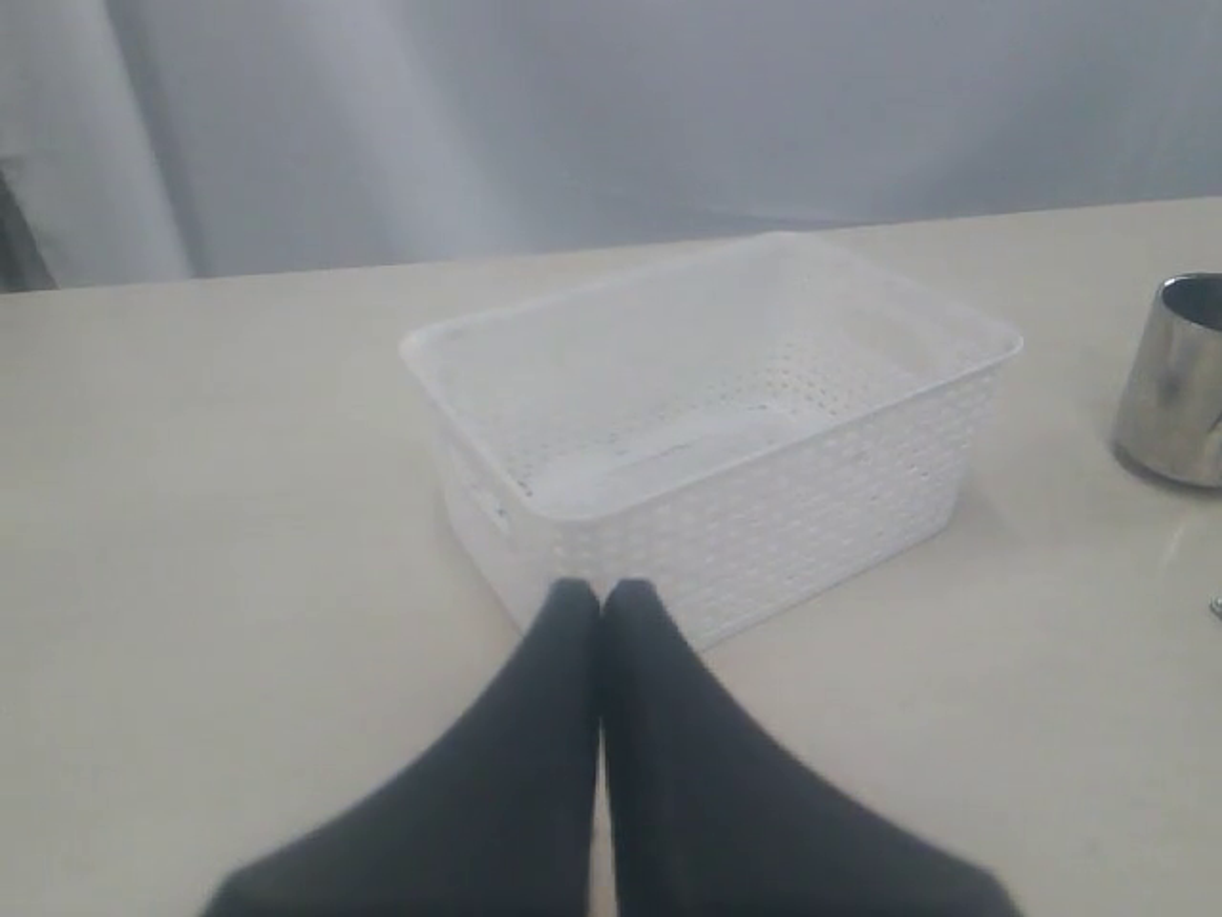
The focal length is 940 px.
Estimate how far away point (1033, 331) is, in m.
0.59
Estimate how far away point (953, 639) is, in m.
0.37
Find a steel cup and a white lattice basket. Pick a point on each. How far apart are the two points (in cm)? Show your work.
Steel cup: at (1175, 379), depth ≈ 43.3 cm
White lattice basket: at (716, 409), depth ≈ 52.1 cm
Gap in the image plane ≈ 19.9 cm
Depth gap = 52.1 - 43.3 = 8.8 cm
Straight-line distance = sqrt(gap in the image plane^2 + depth gap^2) = sqrt(19.9^2 + 8.8^2) = 21.8 cm
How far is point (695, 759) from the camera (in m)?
0.07
